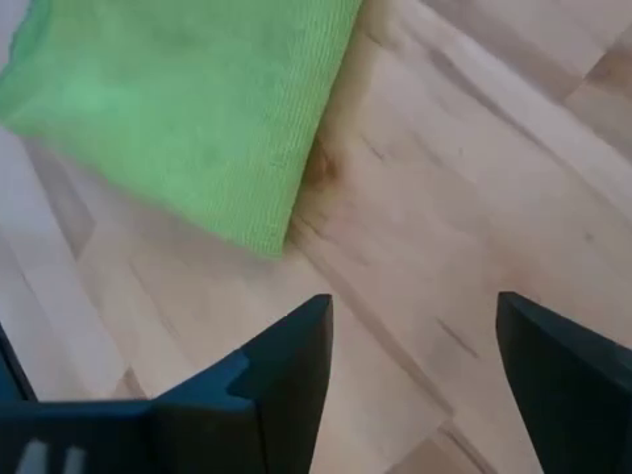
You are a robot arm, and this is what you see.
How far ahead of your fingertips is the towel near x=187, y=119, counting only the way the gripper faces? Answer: about 9.3 cm
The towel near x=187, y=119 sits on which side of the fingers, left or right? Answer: left
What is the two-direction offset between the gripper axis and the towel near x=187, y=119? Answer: 9.2 cm to the left, 3.9 cm up
